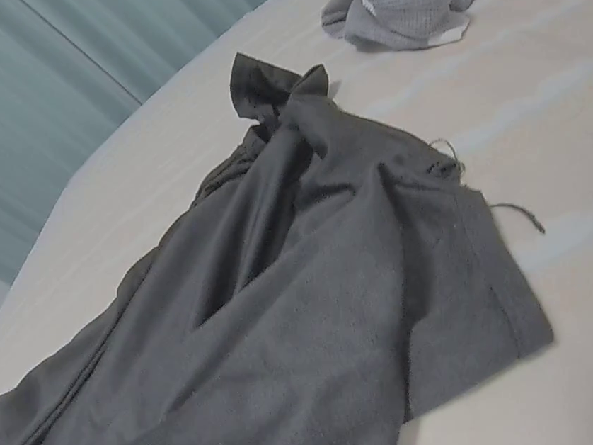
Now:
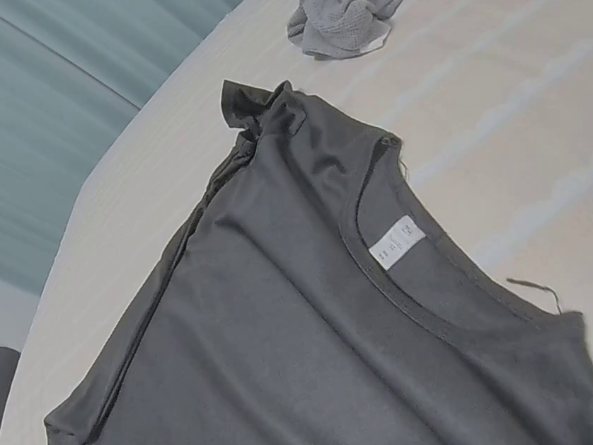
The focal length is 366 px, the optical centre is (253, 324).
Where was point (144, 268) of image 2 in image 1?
[100, 297]
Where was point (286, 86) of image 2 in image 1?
[320, 73]
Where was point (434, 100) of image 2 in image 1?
[563, 120]
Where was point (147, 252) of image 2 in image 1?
[108, 275]
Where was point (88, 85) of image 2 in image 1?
[92, 73]
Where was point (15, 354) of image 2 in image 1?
out of view
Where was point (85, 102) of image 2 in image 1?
[87, 90]
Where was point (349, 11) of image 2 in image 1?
out of view
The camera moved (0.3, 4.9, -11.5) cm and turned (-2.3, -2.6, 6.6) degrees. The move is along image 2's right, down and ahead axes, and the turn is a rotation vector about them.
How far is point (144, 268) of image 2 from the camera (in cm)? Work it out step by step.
In image 1: (100, 297)
Lens distortion: too large to triangulate
Estimated depth: about 47.5 cm
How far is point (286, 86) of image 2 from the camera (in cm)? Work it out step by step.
In image 1: (320, 73)
Lens distortion: too large to triangulate
Estimated depth: about 35.1 cm
